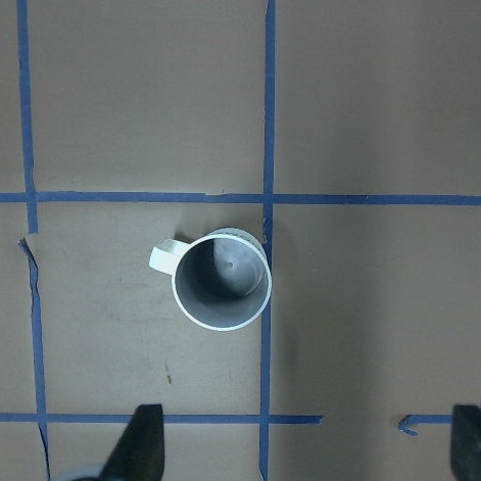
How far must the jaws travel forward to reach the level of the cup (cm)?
approx. 32.8 cm
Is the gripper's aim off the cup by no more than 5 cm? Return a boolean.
false
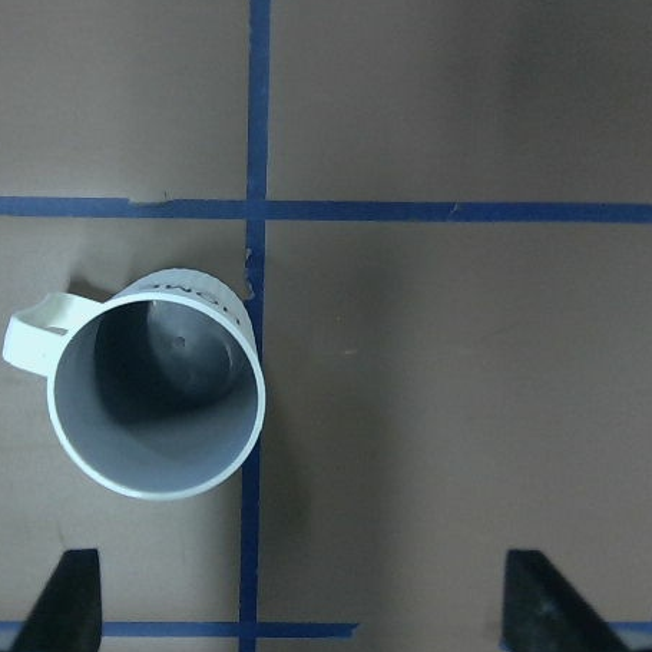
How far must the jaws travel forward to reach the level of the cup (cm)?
approx. 19.2 cm
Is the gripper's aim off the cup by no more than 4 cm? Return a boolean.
false
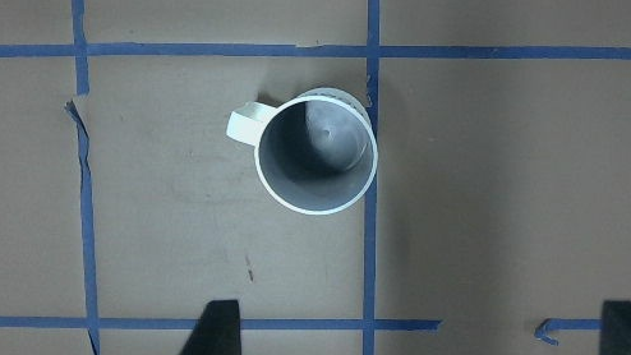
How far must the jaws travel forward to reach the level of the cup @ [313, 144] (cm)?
approx. 33.3 cm
